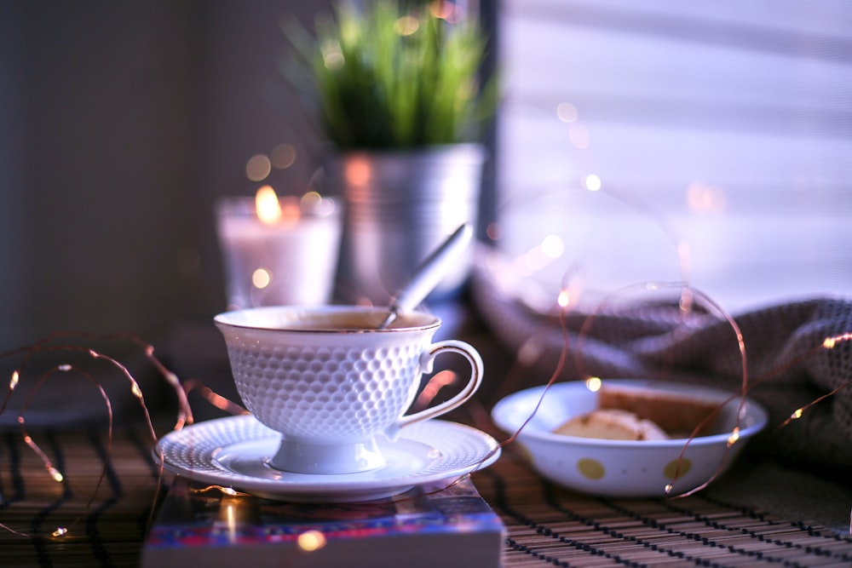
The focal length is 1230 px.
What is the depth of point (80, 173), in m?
1.180
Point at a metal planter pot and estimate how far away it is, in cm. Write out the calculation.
Pixel: (402, 215)
Edge pixels: (342, 301), (460, 144)
Apparent span = sqrt((460 - 342)^2 + (301 - 144)^2) = 196 px
True span: about 14.0 cm
Distance from the camera = focal length * true span / apparent span = 1230 * 14.0 / 196 = 87.9 cm
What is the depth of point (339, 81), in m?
0.899
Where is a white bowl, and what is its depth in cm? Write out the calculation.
Pixel: (624, 456)
Edge pixels: (494, 422), (760, 430)
Apparent span = sqrt((760 - 494)^2 + (430 - 422)^2) = 266 px
True span: about 13.0 cm
Distance from the camera = focal length * true span / apparent span = 1230 * 13.0 / 266 = 60.1 cm
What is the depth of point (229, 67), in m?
1.131
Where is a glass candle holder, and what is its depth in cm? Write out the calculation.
Pixel: (279, 250)
Edge pixels: (222, 255), (339, 246)
Apparent span = sqrt((339 - 222)^2 + (255 - 246)^2) = 117 px
True span: about 8.0 cm
Distance from the camera = focal length * true span / apparent span = 1230 * 8.0 / 117 = 84.1 cm
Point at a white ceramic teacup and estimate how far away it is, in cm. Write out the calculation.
Pixel: (335, 380)
Edge pixels: (235, 375), (478, 385)
Apparent span = sqrt((478 - 235)^2 + (385 - 375)^2) = 243 px
True span: about 10.7 cm
Distance from the camera = focal length * true span / apparent span = 1230 * 10.7 / 243 = 54.2 cm
